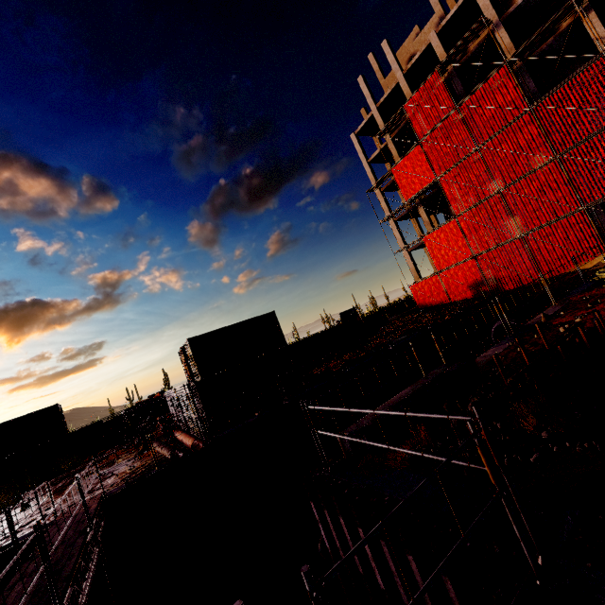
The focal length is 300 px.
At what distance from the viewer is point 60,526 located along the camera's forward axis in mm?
9312

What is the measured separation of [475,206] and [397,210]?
8.19m

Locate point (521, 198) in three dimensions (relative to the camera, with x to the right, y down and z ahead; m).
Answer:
(18.30, -8.74, 25.30)

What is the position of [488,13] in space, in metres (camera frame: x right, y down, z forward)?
(14.53, -22.58, 23.66)

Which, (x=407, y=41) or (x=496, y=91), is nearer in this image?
(x=496, y=91)

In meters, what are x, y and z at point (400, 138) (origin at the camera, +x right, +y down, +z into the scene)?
(11.09, -18.59, 34.28)

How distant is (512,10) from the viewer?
74.5 ft

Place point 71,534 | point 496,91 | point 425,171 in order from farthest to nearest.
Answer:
point 425,171 → point 496,91 → point 71,534

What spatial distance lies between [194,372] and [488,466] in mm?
19387

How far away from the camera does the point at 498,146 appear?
77.8 feet

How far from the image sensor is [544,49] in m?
22.0

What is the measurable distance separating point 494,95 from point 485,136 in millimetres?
3214

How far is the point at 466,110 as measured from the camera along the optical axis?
81.6 ft

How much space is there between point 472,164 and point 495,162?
7.10ft

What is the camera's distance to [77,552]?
6.86 metres

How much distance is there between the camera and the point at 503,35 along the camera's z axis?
76.3 ft

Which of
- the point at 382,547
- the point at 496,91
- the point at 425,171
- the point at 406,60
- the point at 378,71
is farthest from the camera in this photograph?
the point at 378,71

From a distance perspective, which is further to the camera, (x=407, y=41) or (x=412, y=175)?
(x=407, y=41)

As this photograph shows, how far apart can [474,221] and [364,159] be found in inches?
645

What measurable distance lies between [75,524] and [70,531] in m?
0.61

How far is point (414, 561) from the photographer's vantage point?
3684 mm

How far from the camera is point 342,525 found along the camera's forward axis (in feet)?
16.4
